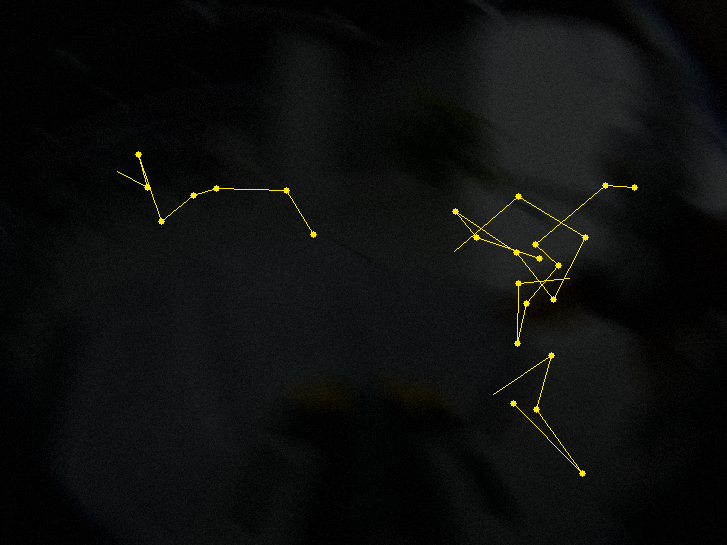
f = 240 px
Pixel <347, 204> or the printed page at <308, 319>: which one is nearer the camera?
printed page at <308, 319>

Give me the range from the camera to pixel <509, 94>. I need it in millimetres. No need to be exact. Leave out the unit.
1495

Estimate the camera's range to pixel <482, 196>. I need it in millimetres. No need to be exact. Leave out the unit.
889

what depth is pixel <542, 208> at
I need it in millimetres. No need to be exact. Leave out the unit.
843

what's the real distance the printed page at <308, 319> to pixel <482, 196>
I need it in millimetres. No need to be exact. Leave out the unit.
962

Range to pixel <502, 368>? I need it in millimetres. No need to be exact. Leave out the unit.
122

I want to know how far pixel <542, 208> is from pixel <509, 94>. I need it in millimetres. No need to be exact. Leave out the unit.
1655

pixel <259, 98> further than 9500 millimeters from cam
No.

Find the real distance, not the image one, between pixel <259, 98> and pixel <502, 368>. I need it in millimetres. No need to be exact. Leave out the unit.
6604

